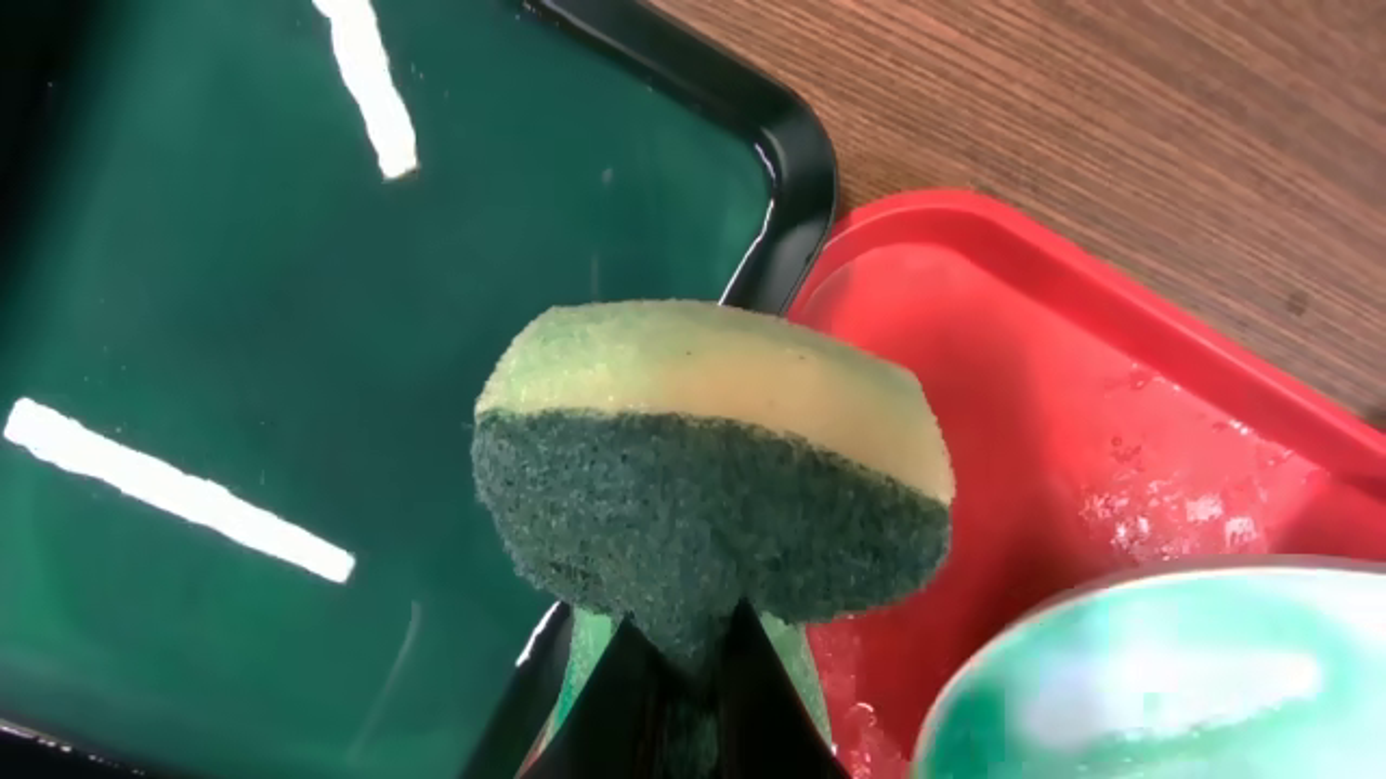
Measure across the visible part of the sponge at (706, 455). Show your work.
Real size ≈ 4.1 cm
Edge pixels: (642, 301), (771, 612)
Size in the image = √((771 − 642)² + (612 − 301)²) = 337 px
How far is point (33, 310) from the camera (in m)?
0.18
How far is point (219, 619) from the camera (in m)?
0.21
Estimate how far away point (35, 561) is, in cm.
19.9
